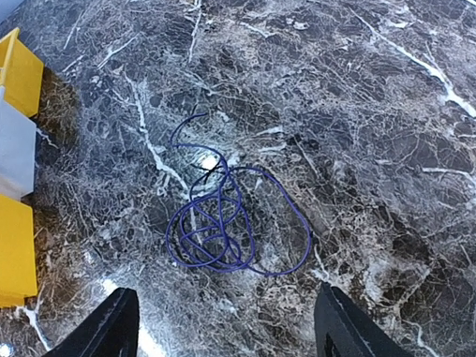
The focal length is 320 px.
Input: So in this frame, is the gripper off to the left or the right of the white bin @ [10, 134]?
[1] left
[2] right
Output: [2] right
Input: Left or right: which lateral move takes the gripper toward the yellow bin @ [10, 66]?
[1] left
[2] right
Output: [1] left
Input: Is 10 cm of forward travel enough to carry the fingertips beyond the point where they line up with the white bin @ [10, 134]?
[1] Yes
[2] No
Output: [2] No
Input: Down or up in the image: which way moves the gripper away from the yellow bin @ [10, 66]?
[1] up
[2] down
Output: [2] down
